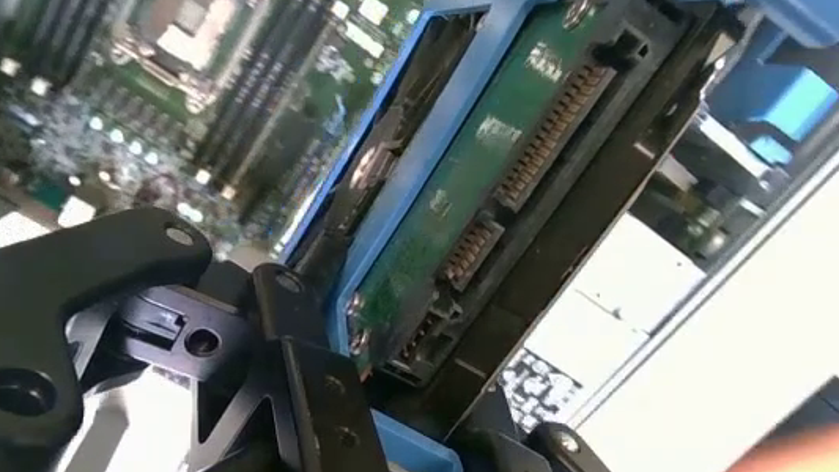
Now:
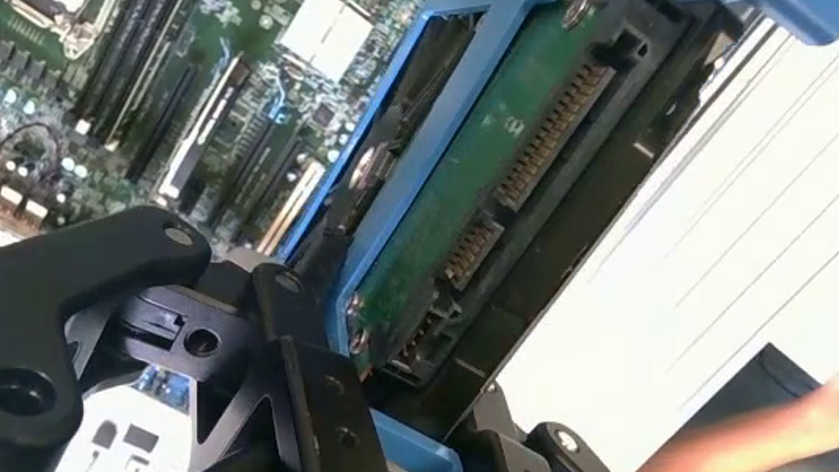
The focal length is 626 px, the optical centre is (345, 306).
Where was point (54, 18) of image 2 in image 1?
[179, 76]
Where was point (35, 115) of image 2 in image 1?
[156, 165]
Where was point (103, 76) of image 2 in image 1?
[221, 128]
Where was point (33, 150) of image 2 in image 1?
[152, 195]
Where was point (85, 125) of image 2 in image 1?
[206, 175]
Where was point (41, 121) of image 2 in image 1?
[163, 171]
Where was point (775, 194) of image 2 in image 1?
out of view
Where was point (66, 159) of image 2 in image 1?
[182, 204]
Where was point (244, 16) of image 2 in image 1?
[357, 74]
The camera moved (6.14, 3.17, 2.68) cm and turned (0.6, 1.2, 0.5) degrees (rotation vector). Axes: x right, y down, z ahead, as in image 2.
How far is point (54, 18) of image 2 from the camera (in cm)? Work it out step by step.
Same point in image 1: (179, 76)
Lens distortion: small
Corrected for the turn = (179, 76) rotated by (-0.6, -1.2, -0.5) degrees = (164, 84)
Shift in x = 164 - 54 = 110 px
Pixels from centre = 164 - 345 = -181 px
Depth = (focal length * move right - pixels from centre * move ahead) / shift = (626 * 6.14 - (-181) * 2.68) / 110 = (3843.64 - (-485.08)) / 110 = 4328.72 / 110 = 39.4 cm
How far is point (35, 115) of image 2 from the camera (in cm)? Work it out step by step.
Same point in image 1: (156, 165)
Lens distortion: small
Corrected for the turn = (156, 165) rotated by (-0.6, -1.2, -0.5) degrees = (141, 173)
Shift in x = 141 - 35 = 106 px
Pixels from centre = 141 - 345 = -204 px
Depth = (focal length * move right - pixels from centre * move ahead) / shift = (626 * 6.14 - (-204) * 2.68) / 106 = (3843.64 - (-546.72)) / 106 = 4390.36 / 106 = 41.4 cm
